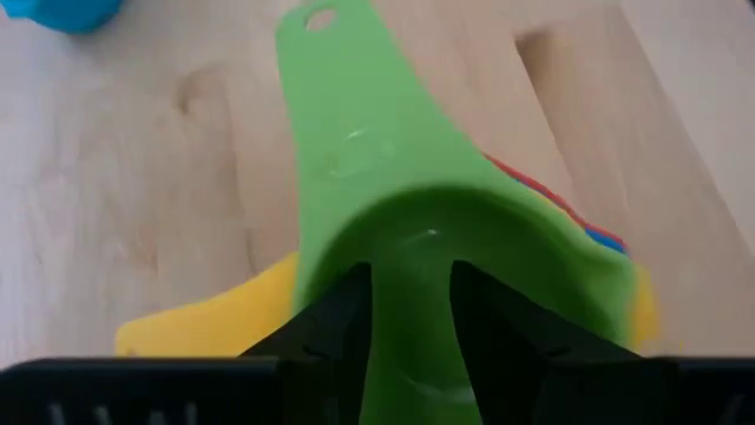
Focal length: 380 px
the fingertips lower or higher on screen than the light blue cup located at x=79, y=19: lower
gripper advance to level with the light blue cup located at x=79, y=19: 147mm
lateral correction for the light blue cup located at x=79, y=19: left
